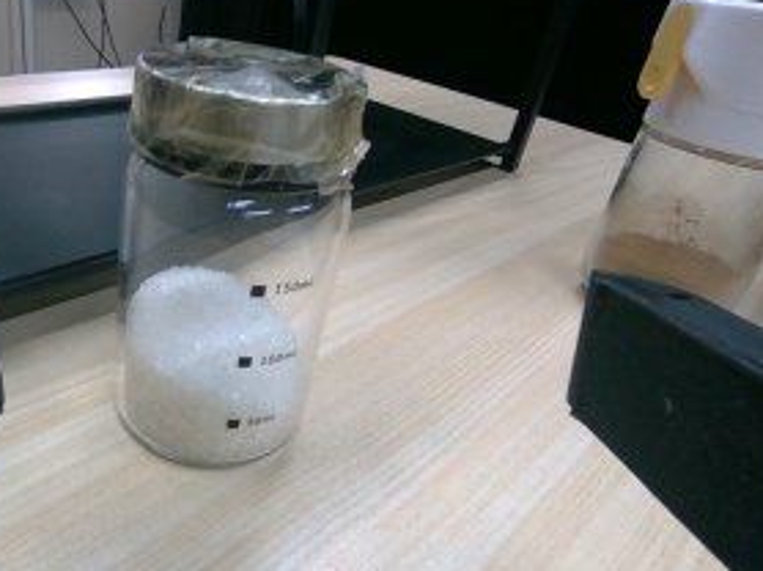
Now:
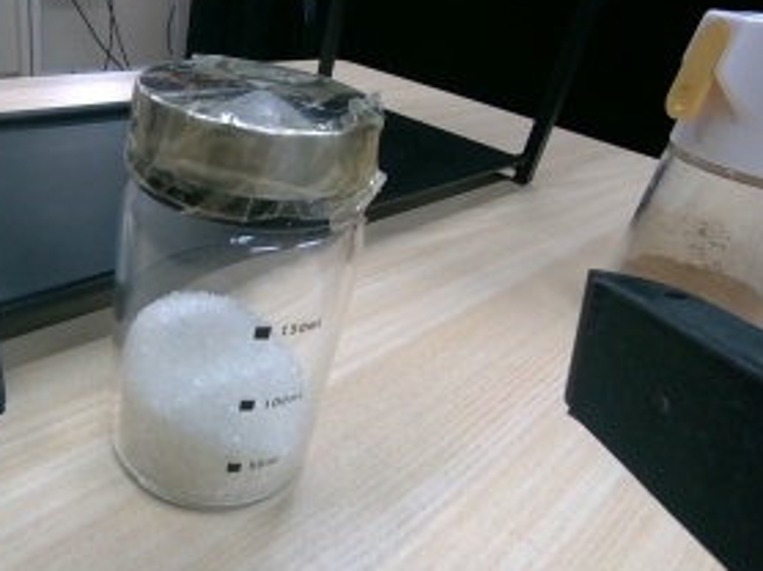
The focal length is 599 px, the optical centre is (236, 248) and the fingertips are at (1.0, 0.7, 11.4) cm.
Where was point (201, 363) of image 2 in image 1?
[201, 329]
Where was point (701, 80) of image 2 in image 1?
[669, 61]
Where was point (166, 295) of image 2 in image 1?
[166, 269]
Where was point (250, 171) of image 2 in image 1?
[245, 137]
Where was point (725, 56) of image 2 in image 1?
[691, 37]
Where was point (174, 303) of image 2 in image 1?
[174, 276]
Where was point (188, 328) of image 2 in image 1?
[187, 297]
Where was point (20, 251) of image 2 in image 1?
[24, 235]
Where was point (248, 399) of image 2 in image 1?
[245, 356]
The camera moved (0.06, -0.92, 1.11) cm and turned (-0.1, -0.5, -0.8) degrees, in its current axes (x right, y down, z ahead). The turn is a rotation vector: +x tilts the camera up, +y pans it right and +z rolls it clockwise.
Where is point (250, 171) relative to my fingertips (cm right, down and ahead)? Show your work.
Match in image 1: (245, 137)
Lens distortion: small
Corrected for the turn = (245, 137) rotated by (0.1, 0.5, 0.8) degrees = (252, 136)
Disparity in y = 136 − 171 = -35 px
Pixels from centre = 136 − 248 = -112 px
Depth = (focal length × move down − pixels from centre × move ahead) / disparity = (599 × (-0.92) − (-112) × 1.11) / (-35) = (-551.08 − (-124.32)) / (-35) = -426.76 / (-35) = 12.2 cm
Right of the camera = (x − centre x) × depth / focal length = (250 − 236) × 12.2 / 599 = 0.3 cm
Down from the camera = (y − centre y) × depth / focal length = (171 − 248) × 12.2 / 599 = -1.6 cm
From the fingertips = (right, down, depth) − fingertips = (0.3, -1.6, 12.2) − (1.0, 0.7, 11.4) = (-0.7, -2.3, 0.8) cm
Is that point where the fingertips would close? no
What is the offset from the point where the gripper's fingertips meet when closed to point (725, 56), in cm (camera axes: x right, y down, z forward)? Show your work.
Match in image 1: (691, 37)
Lens distortion: small
Corrected for the turn = (691, 37) rotated by (0.1, 0.5, 0.8) degrees = (703, 41)
Disparity in x = 703 − 725 = -22 px
Pixels from centre = 703 − 236 = 467 px
Depth = (focal length × move right − pixels from centre × move ahead) / disparity = (599 × 0.06 − 467 × 1.11) / (-22) = (35.94 − 518.37) / (-22) = -482.43 / (-22) = 21.9 cm
Right of the camera ≈ 18.1 cm
Down from the camera ≈ -7.1 cm
From the fingertips = (right, down, depth) − fingertips = (18.1, -7.1, 21.9) − (1.0, 0.7, 11.4) = (17.1, -7.8, 10.5) cm
Is that point where the fingertips would close? no
